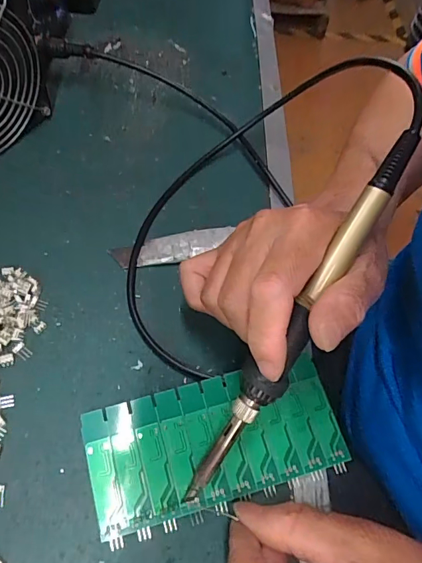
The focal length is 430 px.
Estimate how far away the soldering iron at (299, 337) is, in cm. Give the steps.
Opposite edges: (386, 156), (206, 484)
Actual size across the line of sight ≈ 18.4 cm
Size in the image = √((386 - 206)² + (484 - 156)²) = 374 px
Depth = focal length · actual size / size in the image = 430 · 18.4 / 374 = 21.2 cm
